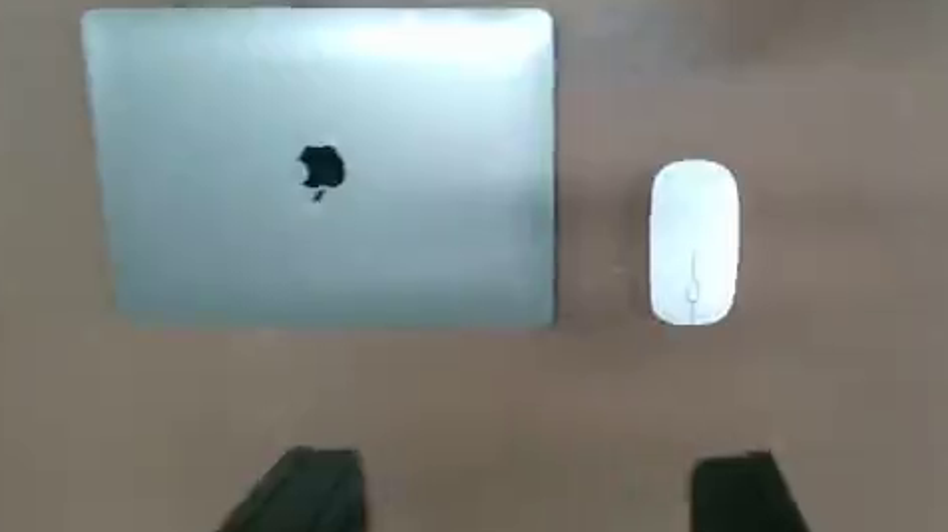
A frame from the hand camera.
If every pixel's x were replaced by width minus x, which side would the laptop land on, right or left? Answer: right
Which would you need a smaller bag to carry, the laptop or the white mouse? Answer: the white mouse
Is a leftward move in the image the correct choice for getting from the laptop to the white mouse? Answer: no
Using clock directions with 12 straight ahead, is the white mouse nearer 9 o'clock or 3 o'clock for someone behind the camera facing the same way? Answer: 3 o'clock
